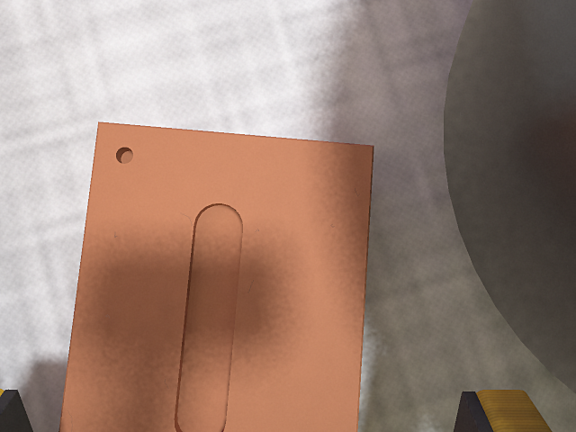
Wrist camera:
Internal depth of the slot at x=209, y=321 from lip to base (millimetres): 3 millimetres
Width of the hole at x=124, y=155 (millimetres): 4 millimetres
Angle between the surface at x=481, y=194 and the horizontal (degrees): 79°
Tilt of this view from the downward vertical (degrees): 7°
